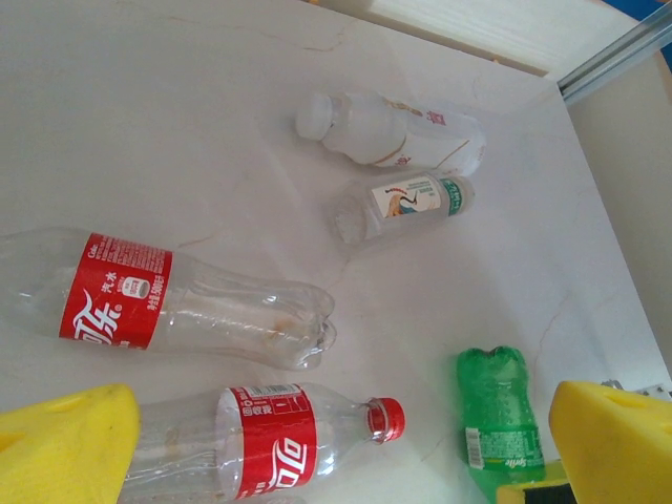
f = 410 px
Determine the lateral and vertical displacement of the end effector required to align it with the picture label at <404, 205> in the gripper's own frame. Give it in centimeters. To center the picture label at <404, 205> on the tool axis, the gripper moves 5 centimeters to the right and 5 centimeters down.
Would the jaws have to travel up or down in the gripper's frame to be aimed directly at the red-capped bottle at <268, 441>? For pointing at the red-capped bottle at <268, 441>, the required vertical shift in the gripper frame is down.
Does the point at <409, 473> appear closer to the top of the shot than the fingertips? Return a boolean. False.
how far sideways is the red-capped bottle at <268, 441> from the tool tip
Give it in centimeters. 4 centimeters to the left or so.
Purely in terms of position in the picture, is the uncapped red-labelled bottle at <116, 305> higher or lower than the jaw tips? In the picture, the uncapped red-labelled bottle at <116, 305> appears higher than the jaw tips.
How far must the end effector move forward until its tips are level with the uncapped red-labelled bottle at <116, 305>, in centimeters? About 12 centimeters.
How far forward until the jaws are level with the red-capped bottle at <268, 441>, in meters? Around 0.09 meters to go.
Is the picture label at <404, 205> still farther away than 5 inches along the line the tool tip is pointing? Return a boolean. True
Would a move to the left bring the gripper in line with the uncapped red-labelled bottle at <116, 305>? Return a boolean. True
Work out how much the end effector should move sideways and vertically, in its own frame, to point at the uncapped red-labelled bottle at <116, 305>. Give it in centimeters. Move the gripper 12 centimeters to the left and 5 centimeters down.
